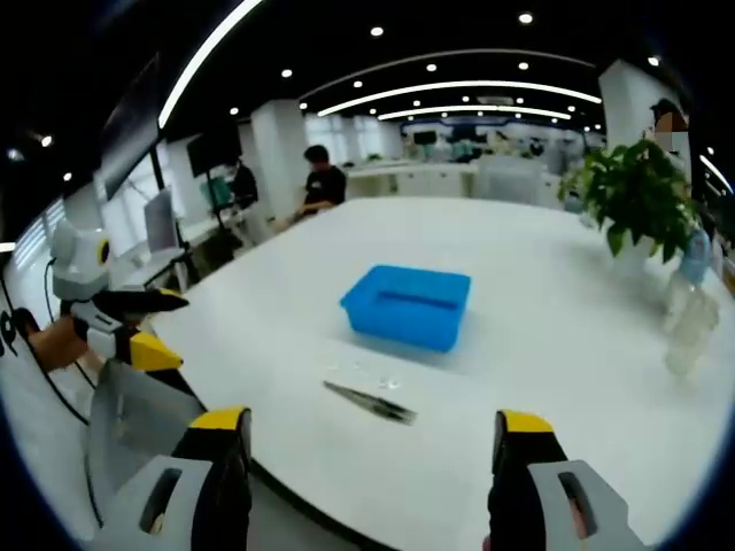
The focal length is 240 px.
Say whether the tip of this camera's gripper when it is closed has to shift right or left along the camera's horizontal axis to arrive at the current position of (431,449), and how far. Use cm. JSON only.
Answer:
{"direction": "right", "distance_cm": 5.6}

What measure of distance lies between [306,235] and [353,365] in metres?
0.65

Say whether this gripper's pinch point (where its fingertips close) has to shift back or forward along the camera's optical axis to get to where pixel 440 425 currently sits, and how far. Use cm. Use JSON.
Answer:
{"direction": "forward", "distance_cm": 9.7}

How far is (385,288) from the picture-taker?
43.6cm

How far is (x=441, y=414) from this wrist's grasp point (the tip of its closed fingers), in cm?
14.9

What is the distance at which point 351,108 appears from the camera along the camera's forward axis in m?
4.57

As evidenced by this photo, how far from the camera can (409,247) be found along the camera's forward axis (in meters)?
0.62

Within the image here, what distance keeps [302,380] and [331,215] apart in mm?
885

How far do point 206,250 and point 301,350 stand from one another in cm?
251.7

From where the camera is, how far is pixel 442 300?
0.39 metres

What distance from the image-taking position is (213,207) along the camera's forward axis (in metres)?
1.50

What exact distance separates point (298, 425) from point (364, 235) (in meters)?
0.60

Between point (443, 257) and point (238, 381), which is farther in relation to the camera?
point (443, 257)

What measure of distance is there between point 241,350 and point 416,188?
2.68 meters

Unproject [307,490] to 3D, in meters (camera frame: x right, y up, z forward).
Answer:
(-0.063, -0.197, 0.174)

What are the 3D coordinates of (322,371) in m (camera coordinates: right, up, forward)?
(-0.066, -0.109, 0.313)

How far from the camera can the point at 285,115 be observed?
2.87 m

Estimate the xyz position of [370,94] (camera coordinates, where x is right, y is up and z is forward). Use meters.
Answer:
(-0.011, 3.770, 3.544)

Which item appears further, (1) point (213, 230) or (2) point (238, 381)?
(1) point (213, 230)

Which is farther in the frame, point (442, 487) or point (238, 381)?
point (238, 381)

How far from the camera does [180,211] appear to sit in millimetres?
2968

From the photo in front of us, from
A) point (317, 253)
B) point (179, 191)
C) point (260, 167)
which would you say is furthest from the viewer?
point (260, 167)

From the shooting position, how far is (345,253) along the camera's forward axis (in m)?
0.65

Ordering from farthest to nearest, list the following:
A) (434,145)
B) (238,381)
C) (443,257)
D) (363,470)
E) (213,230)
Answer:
(434,145) → (213,230) → (443,257) → (238,381) → (363,470)

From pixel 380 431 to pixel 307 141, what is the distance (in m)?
4.27

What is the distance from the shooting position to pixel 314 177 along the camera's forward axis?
78.79 inches

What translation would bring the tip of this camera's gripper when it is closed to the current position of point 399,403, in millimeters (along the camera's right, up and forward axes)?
(28, -66, 130)
